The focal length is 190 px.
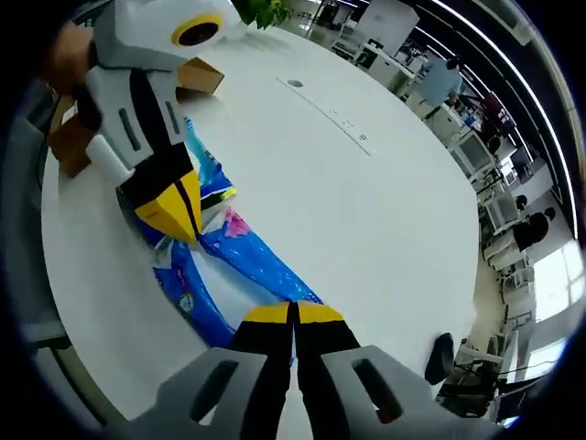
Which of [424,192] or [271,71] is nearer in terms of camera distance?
[424,192]

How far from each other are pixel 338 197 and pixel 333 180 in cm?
3.0

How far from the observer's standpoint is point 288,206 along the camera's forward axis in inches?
9.22

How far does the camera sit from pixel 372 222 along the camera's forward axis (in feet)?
0.881

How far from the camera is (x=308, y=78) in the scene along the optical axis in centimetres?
43.0

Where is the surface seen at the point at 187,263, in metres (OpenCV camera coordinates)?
(-0.083, 0.037, 0.131)

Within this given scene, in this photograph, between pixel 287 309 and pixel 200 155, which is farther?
pixel 200 155

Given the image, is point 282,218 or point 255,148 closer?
point 282,218

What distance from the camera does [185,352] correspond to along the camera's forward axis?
0.425 ft

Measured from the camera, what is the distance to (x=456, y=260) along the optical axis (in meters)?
0.315

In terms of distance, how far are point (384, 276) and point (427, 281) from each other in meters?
0.110

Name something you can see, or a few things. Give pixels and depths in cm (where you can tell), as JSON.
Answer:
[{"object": "pack", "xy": [247, 261], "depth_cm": 13.9}, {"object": "brown cardboard shoe box", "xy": [69, 147]}, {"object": "potted plant", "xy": [270, 11]}]

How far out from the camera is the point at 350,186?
284 mm

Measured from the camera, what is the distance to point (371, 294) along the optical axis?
21.8cm

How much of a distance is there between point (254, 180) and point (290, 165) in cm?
6.0

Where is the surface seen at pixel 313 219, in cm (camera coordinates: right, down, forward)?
(2.4, 0.4, 23.8)

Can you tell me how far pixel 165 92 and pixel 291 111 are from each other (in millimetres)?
271

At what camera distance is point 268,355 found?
0.192ft
